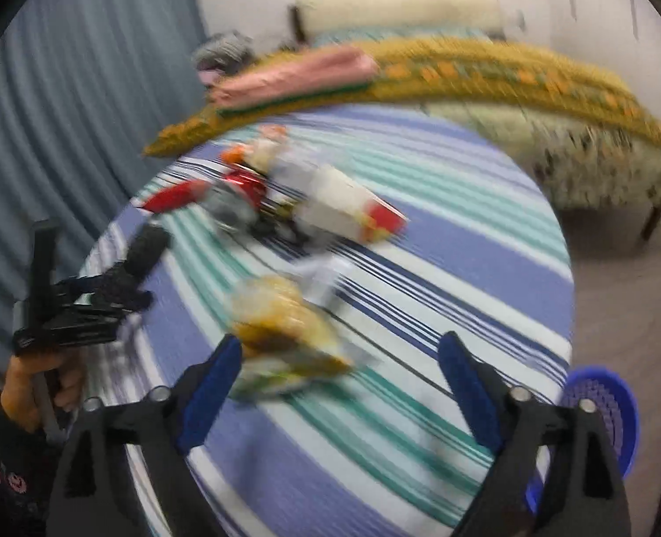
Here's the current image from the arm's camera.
Does the point at <363, 462> or the point at <277, 49> sit farther from the camera? Use a full sentence. Answer: Comparing the point at <277, 49> and the point at <363, 462>, the more distant object is the point at <277, 49>.
Does the point at <281, 379> or the point at <468, 225> sit farther from the camera? Use a full sentence. Answer: Comparing the point at <468, 225> and the point at <281, 379>, the more distant object is the point at <468, 225>.
Does the point at <484, 283> or the point at <290, 410> sit farther from the camera? Use a full sentence. Answer: Comparing the point at <290, 410> and the point at <484, 283>, the more distant object is the point at <484, 283>.
Tell me the distance from the viewpoint to the point at <473, 346>. (Unit: millimetres) Use a full sentence. Answer: The distance between the lens and the point at <473, 346> is 145 mm.
how far is the point at <363, 462> from the point at <290, 410> in real life
(Unit: millimetres) Use a full sentence. Answer: In the real scene, the point at <290, 410> and the point at <363, 462> are separated by 54 mm, point to point.
From the point at <281, 379>, how far is the point at <277, 49> (millimetres)? Use a full sentence. Answer: The 3D distance between the point at <281, 379> and the point at <277, 49> comes to 2654 mm.
